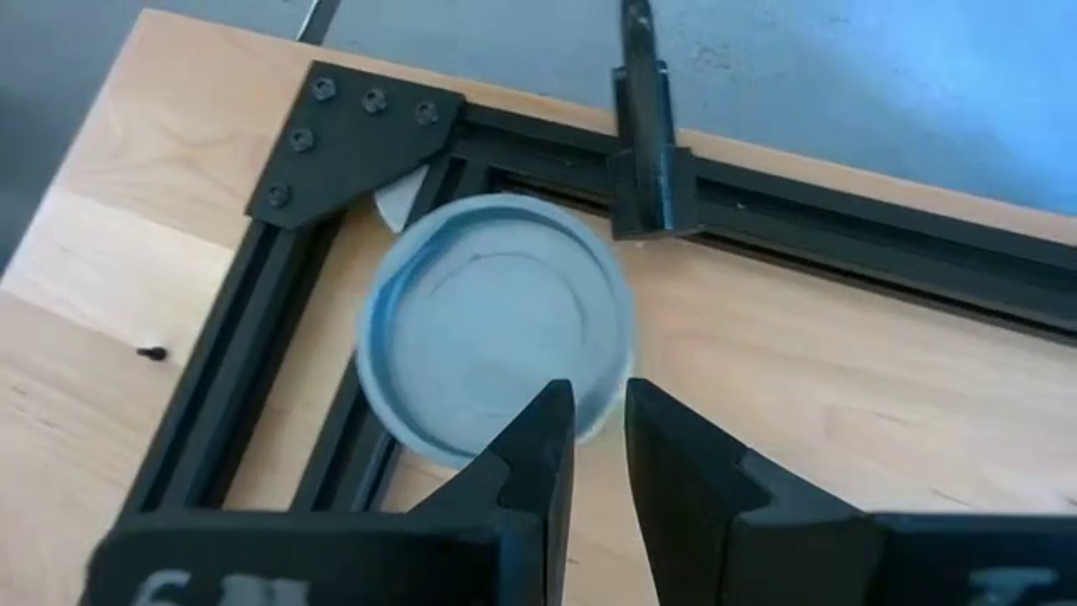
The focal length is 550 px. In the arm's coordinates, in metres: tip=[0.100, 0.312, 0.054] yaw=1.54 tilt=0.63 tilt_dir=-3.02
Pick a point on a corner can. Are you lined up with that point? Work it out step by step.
Corner can: pixel (488, 320)
Going straight down, the gripper lands at: (595, 409)
Offset right in the picture ≈ -0.025 m
Offset up in the picture ≈ 0.022 m
Picture right, in the arm's axes = (cos(yaw), sin(yaw)) = (cos(1.54), sin(1.54)) = (0.031, 1.000)
Picture up, in the arm's axes = (-sin(yaw), cos(yaw)) = (-1.000, 0.031)
Move = offset right × picture right + offset up × picture up = -0.025 × (0.031, 1.000) + 0.022 × (-1.000, 0.031) = (-0.023, -0.024) m
Target = tip + move = (0.100, 0.312) + (-0.023, -0.024) = (0.077, 0.288) m
Distance to move = √((-0.023)² + (-0.024)²) = 0.033 m
Lined up (within 0.02 m)? 0.033 ≥ 0.02, so no
